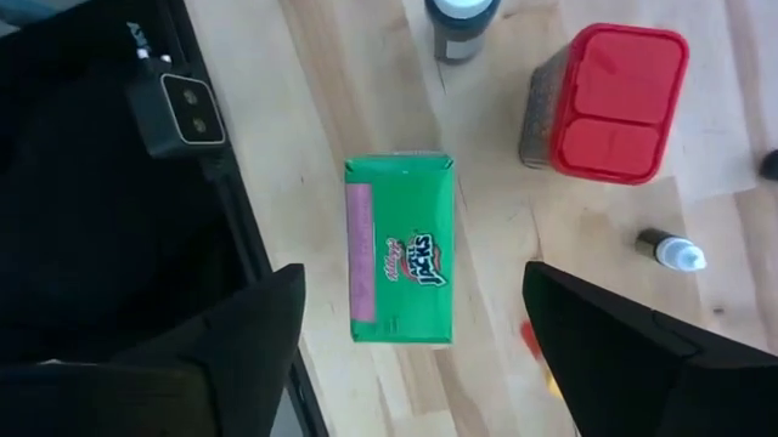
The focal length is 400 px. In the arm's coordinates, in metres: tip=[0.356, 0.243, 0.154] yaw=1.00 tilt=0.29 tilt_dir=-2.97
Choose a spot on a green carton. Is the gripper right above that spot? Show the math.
Green carton: pixel (400, 247)
Going straight down, the gripper lands at: (434, 254)
Error right in the picture ≈ -0.012 m
Error up in the picture ≈ 0.003 m
Picture right, in the arm's axes = (cos(yaw), sin(yaw)) = (cos(1.00), sin(1.00)) = (0.540, 0.841)
Picture up, in the arm's axes = (-sin(yaw), cos(yaw)) = (-0.841, 0.540)
Move = error right · picture right + error up · picture up = -0.012 · (0.540, 0.841) + 0.003 · (-0.841, 0.540) = (-0.009, -0.008) m
Goal = tip + move = (0.356, 0.243) + (-0.009, -0.008) = (0.347, 0.235) m
Distance to move = √((-0.009)² + (-0.008)²) = 0.012 m
Lined up (within 0.02 m)? 0.012 < 0.02, so yes
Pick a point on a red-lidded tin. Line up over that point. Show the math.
Red-lidded tin: pixel (604, 102)
Going straight down, the gripper lands at: (434, 254)
Error right in the picture ≈ 0.068 m
Error up in the picture ≈ 0.059 m
Picture right, in the arm's axes = (cos(yaw), sin(yaw)) = (cos(1.00), sin(1.00)) = (0.540, 0.841)
Picture up, in the arm's axes = (-sin(yaw), cos(yaw)) = (-0.841, 0.540)
Move = error right · picture right + error up · picture up = 0.068 · (0.540, 0.841) + 0.059 · (-0.841, 0.540) = (-0.013, 0.089) m
Goal = tip + move = (0.356, 0.243) + (-0.013, 0.089) = (0.343, 0.332) m
Distance to move = √((-0.013)² + 0.089²) = 0.090 m
Lined up before moving (within 0.02 m)? 0.090 ≥ 0.02, so no
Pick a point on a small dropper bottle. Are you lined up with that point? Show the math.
Small dropper bottle: pixel (671, 250)
Going straight down, the gripper lands at: (434, 254)
Error right in the picture ≈ 0.126 m
Error up in the picture ≈ -0.015 m
Picture right, in the arm's axes = (cos(yaw), sin(yaw)) = (cos(1.00), sin(1.00)) = (0.540, 0.841)
Picture up, in the arm's axes = (-sin(yaw), cos(yaw)) = (-0.841, 0.540)
Move = error right · picture right + error up · picture up = 0.126 · (0.540, 0.841) + (-0.015) · (-0.841, 0.540) = (0.081, 0.098) m
Goal = tip + move = (0.356, 0.243) + (0.081, 0.098) = (0.437, 0.341) m
Distance to move = √(0.081² + 0.098²) = 0.127 m
Lined up (within 0.02 m)? 0.127 ≥ 0.02, so no
